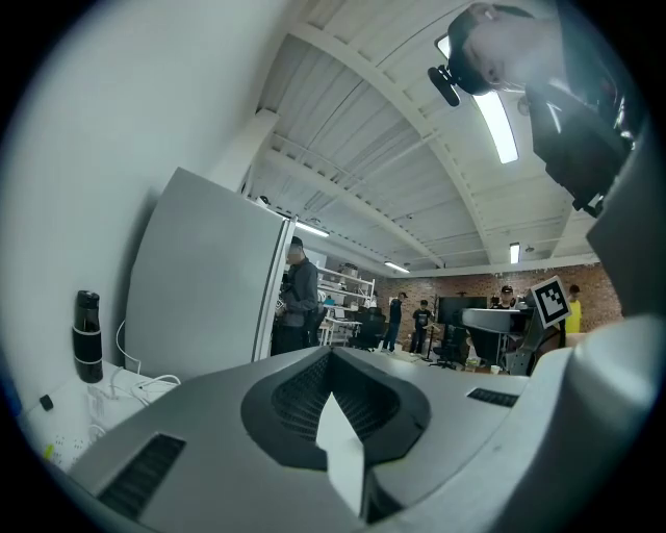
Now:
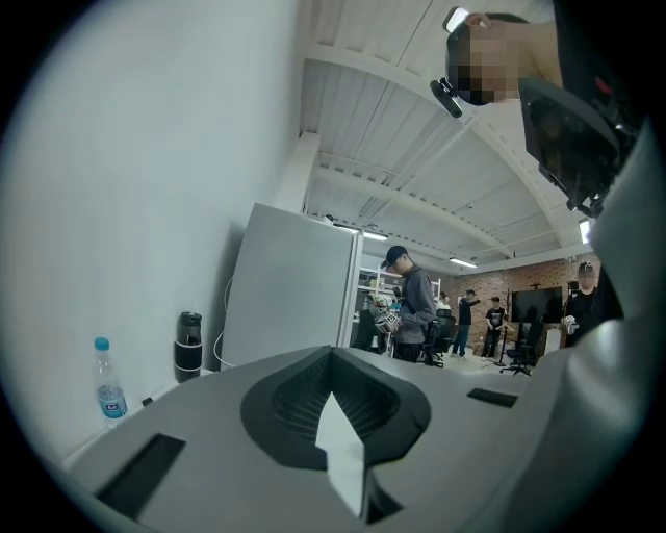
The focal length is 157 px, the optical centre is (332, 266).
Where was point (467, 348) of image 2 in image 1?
[397, 344]
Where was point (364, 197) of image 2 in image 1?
[311, 190]
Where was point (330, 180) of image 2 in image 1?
[279, 165]
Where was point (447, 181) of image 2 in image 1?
[394, 190]
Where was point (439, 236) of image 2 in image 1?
[378, 240]
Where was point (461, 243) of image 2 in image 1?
[397, 249]
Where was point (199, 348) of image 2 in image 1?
[97, 336]
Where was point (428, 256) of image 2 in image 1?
[365, 257]
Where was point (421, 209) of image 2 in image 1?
[365, 212]
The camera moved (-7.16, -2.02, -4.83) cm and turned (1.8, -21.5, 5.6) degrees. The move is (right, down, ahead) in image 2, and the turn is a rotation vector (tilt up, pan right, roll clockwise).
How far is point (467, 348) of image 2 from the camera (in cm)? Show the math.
Same point in image 1: (397, 344)
Lens distortion: too large to triangulate
Depth by eye ≈ 342.7 cm
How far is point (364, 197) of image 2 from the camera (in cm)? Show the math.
Same point in image 1: (311, 190)
Lens distortion: small
Corrected for the turn = (311, 190) rotated by (-1.8, 21.5, -5.6) degrees = (363, 195)
Shift in y = 195 - 197 = -2 px, too small to triangulate
Depth by eye ≈ 266.7 cm
